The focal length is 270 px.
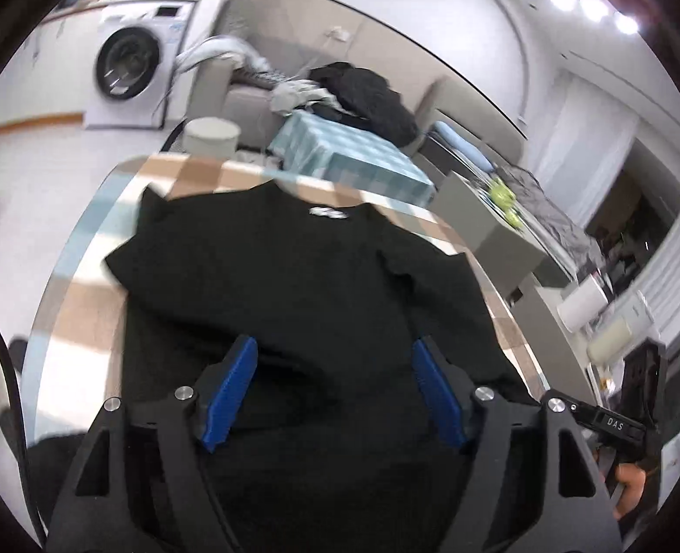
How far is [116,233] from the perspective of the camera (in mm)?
242

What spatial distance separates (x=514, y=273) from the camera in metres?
0.943

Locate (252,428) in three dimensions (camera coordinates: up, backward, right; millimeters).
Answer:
(-125, -187, -71)

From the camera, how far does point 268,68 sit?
4.279 ft

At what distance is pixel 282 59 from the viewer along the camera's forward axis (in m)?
1.523

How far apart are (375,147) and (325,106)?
1.261 ft

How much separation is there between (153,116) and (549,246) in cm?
292.6

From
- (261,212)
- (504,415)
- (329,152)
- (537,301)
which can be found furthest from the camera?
(329,152)

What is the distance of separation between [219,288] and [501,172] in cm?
340.8

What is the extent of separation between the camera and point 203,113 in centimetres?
115.6

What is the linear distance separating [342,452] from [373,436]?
3.5cm

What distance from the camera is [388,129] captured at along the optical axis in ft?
5.064

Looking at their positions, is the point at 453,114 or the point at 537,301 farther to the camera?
the point at 453,114

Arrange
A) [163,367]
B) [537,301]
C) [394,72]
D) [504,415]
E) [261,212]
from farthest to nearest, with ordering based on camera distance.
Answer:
1. [394,72]
2. [537,301]
3. [261,212]
4. [163,367]
5. [504,415]

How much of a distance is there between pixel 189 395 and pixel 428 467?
0.239 meters

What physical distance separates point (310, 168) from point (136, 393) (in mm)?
988

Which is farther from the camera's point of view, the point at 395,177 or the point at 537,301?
the point at 395,177

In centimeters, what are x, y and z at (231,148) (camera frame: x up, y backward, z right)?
(65.2, -118.2, -55.2)

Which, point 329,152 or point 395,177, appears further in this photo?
point 395,177

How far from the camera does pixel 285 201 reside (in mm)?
418

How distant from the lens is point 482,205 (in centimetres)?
83.1

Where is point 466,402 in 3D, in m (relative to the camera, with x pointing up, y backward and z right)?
(-0.038, -0.068, 0.038)

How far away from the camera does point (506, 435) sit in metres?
0.051
